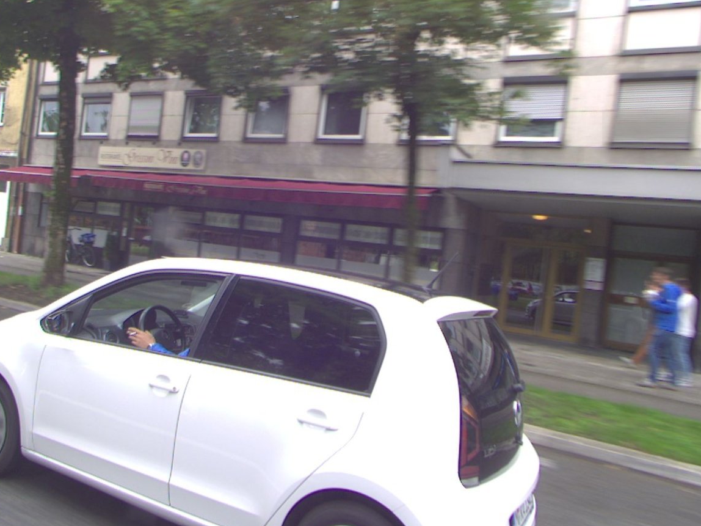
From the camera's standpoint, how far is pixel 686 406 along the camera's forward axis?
8644 millimetres

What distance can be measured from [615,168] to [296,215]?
25.3 ft

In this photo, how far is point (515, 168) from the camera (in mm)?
12306

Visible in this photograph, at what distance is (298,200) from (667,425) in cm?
964

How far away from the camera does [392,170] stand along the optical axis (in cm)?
1493

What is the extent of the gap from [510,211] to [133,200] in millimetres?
11305

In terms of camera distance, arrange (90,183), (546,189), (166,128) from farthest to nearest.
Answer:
1. (90,183)
2. (166,128)
3. (546,189)

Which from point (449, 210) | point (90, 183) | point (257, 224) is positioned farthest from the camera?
point (90, 183)

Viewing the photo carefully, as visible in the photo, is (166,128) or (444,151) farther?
(166,128)

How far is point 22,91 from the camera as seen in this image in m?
21.1

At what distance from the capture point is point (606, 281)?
1484 cm

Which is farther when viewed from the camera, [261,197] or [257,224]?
[257,224]

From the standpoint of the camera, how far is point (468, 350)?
7.96 ft

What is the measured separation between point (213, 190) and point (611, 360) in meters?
10.2

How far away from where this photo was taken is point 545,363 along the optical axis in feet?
7.88

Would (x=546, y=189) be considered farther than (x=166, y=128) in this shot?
No

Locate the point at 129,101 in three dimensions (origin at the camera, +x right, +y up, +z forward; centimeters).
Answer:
(-713, 499, 1881)

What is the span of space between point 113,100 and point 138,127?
152 centimetres

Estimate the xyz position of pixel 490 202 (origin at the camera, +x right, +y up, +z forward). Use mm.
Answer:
(3158, 1333, 14156)

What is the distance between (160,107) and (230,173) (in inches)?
137

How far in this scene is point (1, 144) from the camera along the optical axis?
2145 centimetres

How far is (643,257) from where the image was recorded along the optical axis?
1484 cm

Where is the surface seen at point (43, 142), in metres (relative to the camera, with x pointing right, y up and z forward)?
(-10.95, 4.12, 20.52)
